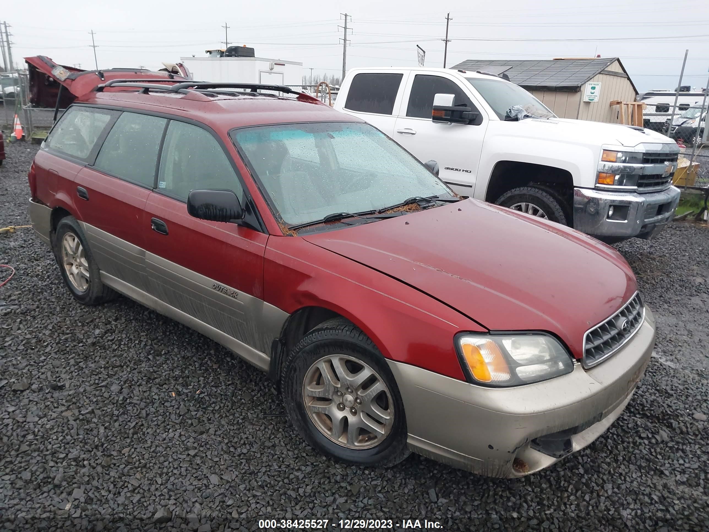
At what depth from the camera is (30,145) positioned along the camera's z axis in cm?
1462

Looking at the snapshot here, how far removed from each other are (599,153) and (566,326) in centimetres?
328

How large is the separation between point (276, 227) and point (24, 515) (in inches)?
66.5

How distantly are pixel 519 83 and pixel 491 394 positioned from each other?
18.3m

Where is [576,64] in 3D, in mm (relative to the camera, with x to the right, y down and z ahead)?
(8645, -7872, 20234)

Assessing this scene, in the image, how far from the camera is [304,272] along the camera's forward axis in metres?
2.50

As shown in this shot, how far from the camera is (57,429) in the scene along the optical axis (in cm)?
277

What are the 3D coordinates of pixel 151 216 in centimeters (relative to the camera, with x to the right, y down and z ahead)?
(-127, -31, 324)

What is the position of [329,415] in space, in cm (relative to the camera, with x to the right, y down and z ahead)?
(-12, 73, 255)

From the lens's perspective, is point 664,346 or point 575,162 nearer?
point 664,346

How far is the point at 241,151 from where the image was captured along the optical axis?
9.53 feet

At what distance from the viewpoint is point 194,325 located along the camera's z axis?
322 cm

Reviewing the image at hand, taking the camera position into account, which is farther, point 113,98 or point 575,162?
point 575,162

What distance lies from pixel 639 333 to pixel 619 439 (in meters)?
0.61

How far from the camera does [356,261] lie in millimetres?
2420

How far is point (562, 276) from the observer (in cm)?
250

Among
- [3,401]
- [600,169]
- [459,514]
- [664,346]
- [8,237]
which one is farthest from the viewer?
[8,237]

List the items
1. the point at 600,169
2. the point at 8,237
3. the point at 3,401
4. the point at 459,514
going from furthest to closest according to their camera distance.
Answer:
the point at 8,237
the point at 600,169
the point at 3,401
the point at 459,514

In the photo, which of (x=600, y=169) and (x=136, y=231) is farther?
(x=600, y=169)

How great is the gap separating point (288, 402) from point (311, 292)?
633 millimetres

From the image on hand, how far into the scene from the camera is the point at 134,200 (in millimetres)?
3381

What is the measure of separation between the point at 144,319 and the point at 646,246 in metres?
5.91

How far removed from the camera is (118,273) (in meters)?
3.74
